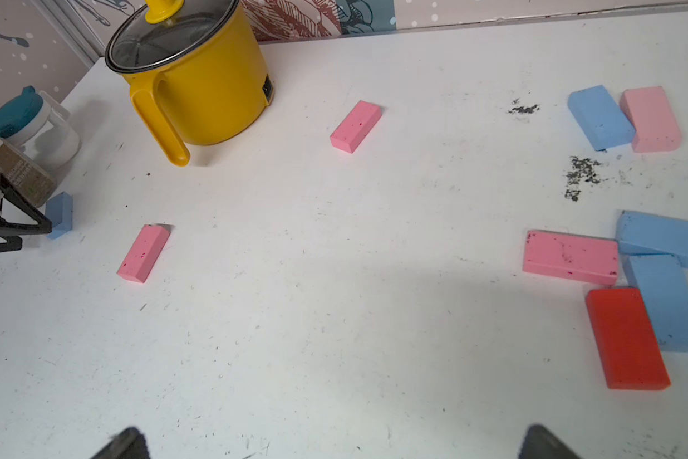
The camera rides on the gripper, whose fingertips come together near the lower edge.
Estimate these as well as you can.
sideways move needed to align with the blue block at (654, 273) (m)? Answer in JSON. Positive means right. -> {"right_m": 0.221}
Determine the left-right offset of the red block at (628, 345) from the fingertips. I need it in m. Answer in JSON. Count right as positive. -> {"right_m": 0.190}
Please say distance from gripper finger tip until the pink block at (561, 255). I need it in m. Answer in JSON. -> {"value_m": 0.258}
